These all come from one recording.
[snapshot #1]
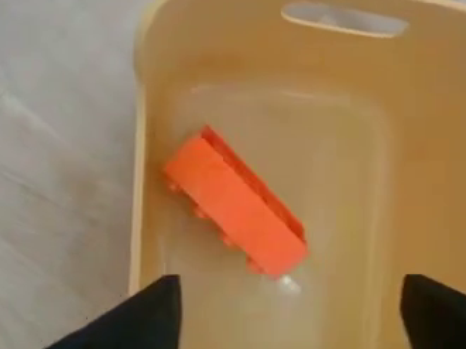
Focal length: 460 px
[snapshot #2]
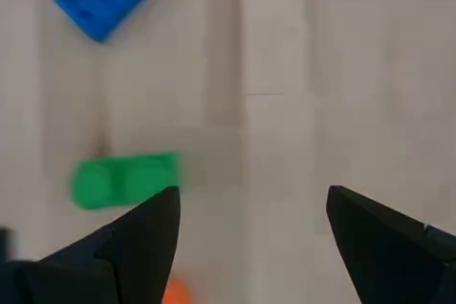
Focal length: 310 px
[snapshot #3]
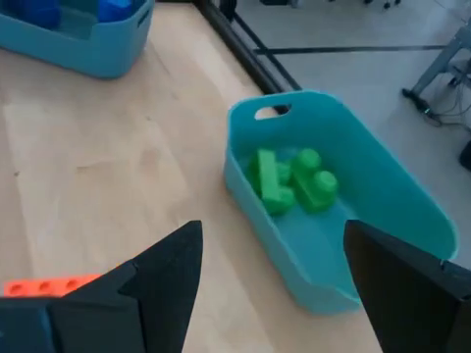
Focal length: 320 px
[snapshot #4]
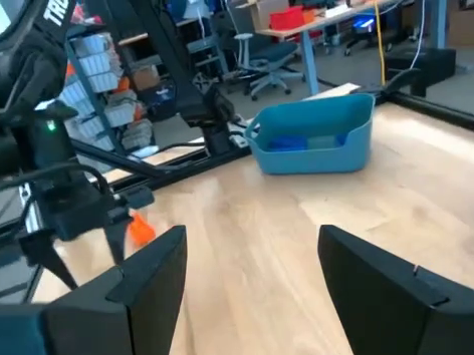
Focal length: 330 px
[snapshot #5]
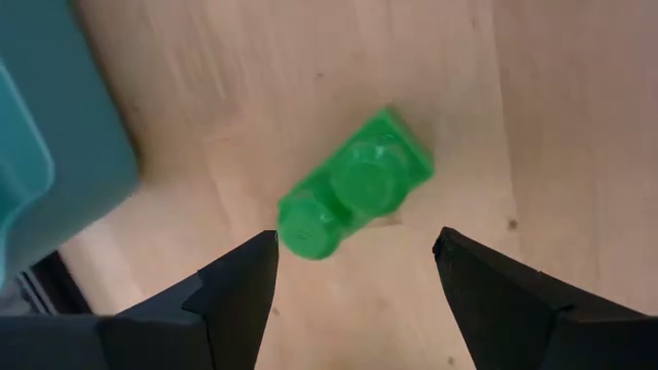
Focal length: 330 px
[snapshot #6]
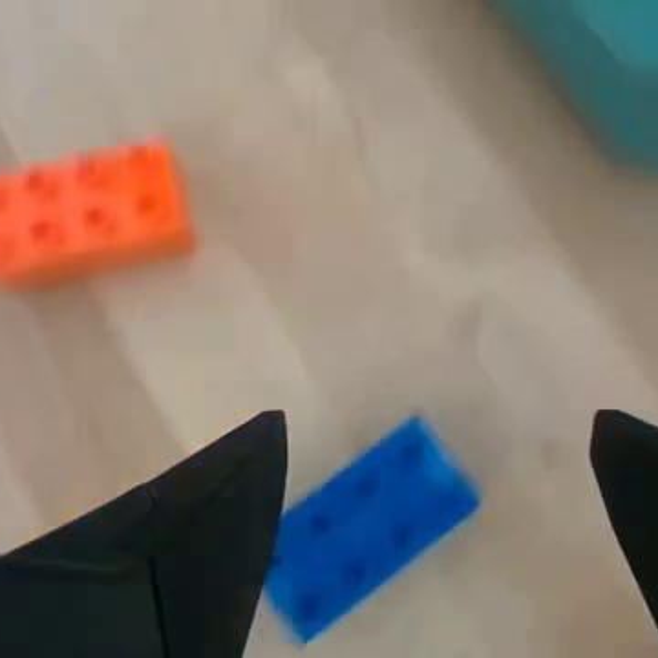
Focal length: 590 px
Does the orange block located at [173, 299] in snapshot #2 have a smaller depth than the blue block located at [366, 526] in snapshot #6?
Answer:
no
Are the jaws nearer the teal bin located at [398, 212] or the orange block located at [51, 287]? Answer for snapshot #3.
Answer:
the orange block
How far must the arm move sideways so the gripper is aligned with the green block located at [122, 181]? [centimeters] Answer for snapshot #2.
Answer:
7.6 cm to the left
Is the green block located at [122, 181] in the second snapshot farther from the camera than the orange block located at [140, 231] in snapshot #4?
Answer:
no
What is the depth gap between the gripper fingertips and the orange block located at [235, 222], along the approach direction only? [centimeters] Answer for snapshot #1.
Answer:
6.3 cm
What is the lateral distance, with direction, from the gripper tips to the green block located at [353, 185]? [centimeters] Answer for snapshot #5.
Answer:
0.3 cm to the left
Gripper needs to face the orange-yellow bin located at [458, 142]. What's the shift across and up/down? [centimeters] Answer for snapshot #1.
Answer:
7.4 cm to the right / 1.8 cm up
